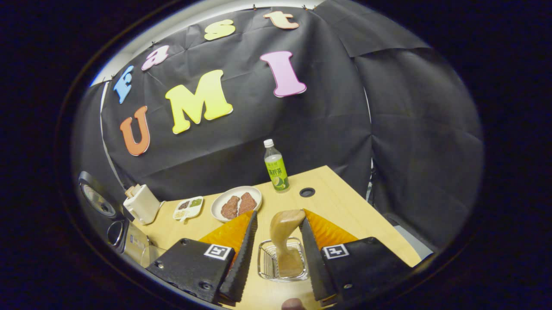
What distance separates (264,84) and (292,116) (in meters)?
0.226

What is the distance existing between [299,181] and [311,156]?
0.769ft

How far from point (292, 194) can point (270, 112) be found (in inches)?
16.60

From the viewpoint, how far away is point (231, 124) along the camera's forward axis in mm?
612

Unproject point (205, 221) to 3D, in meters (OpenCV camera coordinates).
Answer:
(-0.255, 0.263, 0.405)

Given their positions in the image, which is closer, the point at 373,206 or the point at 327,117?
the point at 327,117

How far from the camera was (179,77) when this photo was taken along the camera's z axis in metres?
0.483

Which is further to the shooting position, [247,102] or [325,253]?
[247,102]

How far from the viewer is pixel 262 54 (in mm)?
523

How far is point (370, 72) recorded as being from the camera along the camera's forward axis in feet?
1.546

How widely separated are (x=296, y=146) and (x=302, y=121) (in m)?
0.147

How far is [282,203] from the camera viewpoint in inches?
17.07

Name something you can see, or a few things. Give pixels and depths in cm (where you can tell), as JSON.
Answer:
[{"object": "plate", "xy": [221, 203], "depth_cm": 48.6}, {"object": "bottle", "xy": [276, 167], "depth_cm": 45.6}, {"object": "chopstick holder", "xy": [267, 262]}, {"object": "table", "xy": [345, 206], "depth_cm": 32.9}, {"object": "condiment dish", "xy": [188, 207], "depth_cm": 48.6}, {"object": "wooden spoon", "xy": [282, 240], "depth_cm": 12.6}]

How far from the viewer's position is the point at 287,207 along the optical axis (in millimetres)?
408

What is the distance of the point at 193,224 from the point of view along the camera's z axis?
0.393 metres

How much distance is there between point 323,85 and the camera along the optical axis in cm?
60.0

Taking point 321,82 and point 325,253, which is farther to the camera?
point 321,82

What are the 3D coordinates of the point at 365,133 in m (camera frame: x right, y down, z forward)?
(0.515, -0.160, 0.682)
